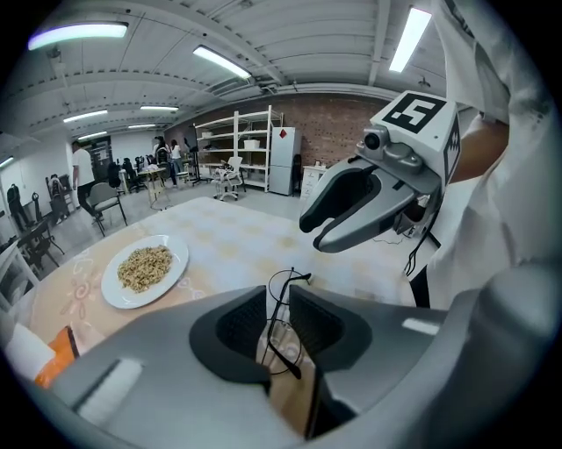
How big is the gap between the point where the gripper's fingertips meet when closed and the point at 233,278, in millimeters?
92

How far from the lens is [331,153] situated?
282.4 centimetres

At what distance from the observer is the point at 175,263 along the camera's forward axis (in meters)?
0.17

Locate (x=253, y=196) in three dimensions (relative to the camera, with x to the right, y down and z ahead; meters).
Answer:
(-0.532, -0.557, 2.956)

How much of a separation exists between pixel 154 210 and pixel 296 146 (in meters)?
3.26

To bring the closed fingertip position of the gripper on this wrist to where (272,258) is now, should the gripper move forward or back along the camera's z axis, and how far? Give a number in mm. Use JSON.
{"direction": "forward", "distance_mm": 100}

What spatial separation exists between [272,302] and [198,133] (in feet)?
18.07

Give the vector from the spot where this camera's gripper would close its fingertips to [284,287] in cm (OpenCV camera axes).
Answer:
(0.2, 3.4, 5.2)

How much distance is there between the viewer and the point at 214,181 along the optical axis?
2480 millimetres

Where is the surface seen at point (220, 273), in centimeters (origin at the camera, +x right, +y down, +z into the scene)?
(-7.9, 7.4, 17.2)

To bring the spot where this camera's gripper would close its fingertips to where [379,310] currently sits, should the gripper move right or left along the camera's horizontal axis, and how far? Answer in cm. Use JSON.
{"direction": "right", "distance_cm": 4.6}

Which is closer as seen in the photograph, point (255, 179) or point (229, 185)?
point (229, 185)

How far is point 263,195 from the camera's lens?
3.04m

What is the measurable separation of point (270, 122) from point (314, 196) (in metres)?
3.24

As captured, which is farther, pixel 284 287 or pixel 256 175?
pixel 256 175

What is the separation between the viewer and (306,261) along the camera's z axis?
20.6cm

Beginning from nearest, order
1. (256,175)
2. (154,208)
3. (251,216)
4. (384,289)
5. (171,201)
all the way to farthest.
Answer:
(384,289), (251,216), (154,208), (171,201), (256,175)

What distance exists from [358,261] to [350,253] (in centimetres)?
2.2

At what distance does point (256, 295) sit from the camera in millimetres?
88

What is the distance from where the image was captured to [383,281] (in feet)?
0.55

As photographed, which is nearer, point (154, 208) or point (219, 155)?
point (154, 208)

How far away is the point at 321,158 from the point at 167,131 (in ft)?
22.57

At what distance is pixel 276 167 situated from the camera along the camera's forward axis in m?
2.94

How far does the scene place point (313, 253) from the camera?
8.87 inches

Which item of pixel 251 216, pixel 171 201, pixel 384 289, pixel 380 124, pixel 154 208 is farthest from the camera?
pixel 171 201

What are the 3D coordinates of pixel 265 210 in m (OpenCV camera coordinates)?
(-0.200, -0.204, 2.380)

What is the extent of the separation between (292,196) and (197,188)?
8.477ft
